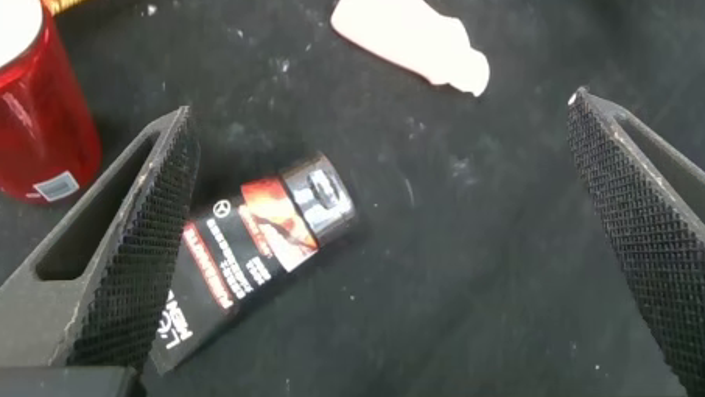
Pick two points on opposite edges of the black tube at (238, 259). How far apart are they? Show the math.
True span ≈ 5.1 cm
Opposite edges: (199, 209), (261, 287)
Apparent span = √((261 − 199)² + (287 − 209)²) = 100 px
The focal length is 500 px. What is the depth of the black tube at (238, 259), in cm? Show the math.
Depth = focal length × true span / apparent span = 500 × 5.1 / 100 = 25.5 cm
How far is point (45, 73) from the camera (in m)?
0.167
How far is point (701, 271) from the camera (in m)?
0.076
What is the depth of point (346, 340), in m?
0.285
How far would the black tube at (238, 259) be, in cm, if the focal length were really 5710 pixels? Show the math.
Depth = focal length × true span / apparent span = 5710 × 5.1 / 100 = 291.2 cm
